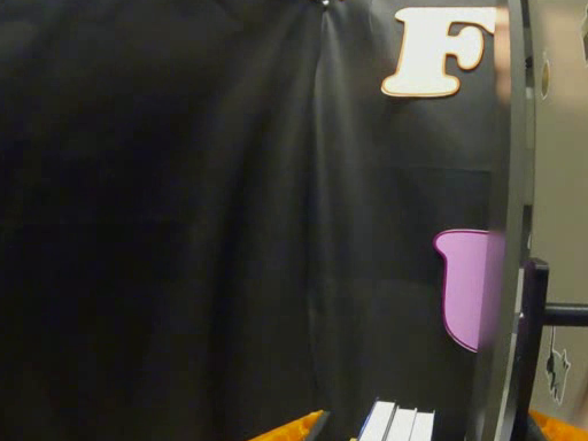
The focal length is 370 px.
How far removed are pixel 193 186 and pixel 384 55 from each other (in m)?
0.33

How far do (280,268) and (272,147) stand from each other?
0.19 meters

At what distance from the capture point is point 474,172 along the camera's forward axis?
41.0 centimetres

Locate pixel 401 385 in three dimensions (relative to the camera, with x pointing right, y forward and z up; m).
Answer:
(0.132, 0.435, -0.253)

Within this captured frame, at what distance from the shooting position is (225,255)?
20.06 inches

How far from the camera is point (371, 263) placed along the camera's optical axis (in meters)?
0.46

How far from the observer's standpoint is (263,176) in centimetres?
51.7

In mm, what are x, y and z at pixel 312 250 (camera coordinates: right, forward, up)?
(26, 508, -47)

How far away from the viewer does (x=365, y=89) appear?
0.47m

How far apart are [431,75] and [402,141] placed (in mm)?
112

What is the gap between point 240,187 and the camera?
512 mm

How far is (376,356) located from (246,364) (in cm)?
19.9

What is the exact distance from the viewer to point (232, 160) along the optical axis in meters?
0.51

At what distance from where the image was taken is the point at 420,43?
0.44 m
